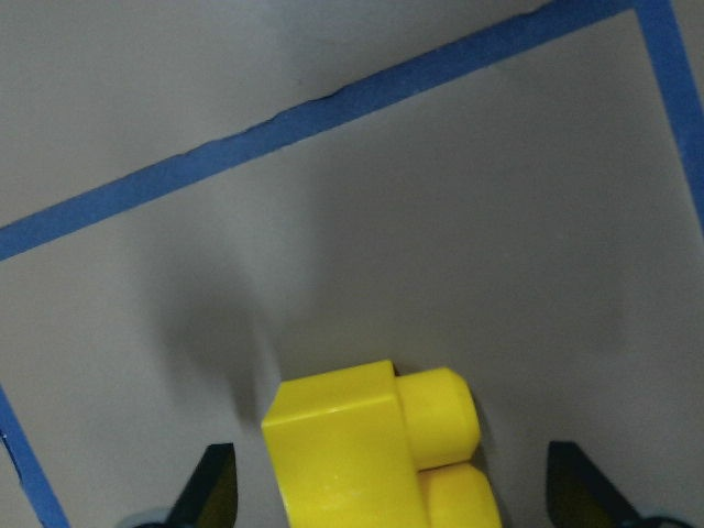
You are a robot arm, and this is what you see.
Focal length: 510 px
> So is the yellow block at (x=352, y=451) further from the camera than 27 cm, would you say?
No.
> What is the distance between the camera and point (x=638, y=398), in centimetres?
16.1 cm.
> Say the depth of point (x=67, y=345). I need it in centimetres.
16.8 cm.
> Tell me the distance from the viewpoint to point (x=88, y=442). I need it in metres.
0.173 m.
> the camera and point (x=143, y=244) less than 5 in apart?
No.
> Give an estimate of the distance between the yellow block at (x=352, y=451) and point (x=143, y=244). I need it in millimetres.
91 mm.
